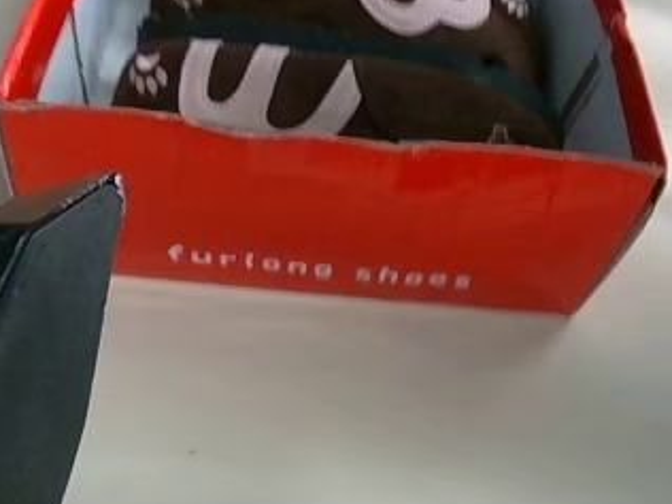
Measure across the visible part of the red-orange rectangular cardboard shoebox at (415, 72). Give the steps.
Real size ≈ 20.5 cm
Endpoints: (8, 54), (646, 83)
Size in the image = √((646 − 8)² + (83 − 54)²) = 639 px
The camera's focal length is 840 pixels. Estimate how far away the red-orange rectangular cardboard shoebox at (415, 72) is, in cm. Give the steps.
Depth = focal length × real size / size in the image = 840 × 20.5 / 639 = 26.9 cm
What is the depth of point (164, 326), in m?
0.283
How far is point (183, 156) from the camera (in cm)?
24.0
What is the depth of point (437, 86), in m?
0.283
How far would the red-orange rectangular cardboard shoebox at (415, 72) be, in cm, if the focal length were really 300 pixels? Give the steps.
Depth = focal length × real size / size in the image = 300 × 20.5 / 639 = 9.6 cm
